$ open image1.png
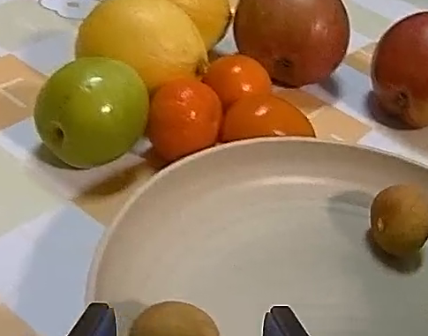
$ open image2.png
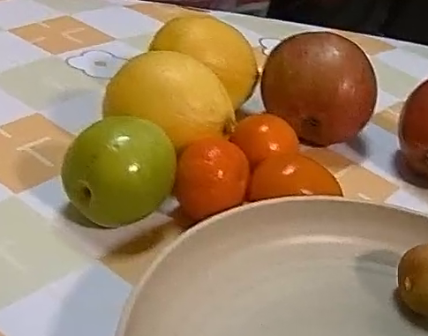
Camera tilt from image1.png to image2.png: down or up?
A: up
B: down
A
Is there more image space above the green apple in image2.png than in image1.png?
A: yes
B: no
A
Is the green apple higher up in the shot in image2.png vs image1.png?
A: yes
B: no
B
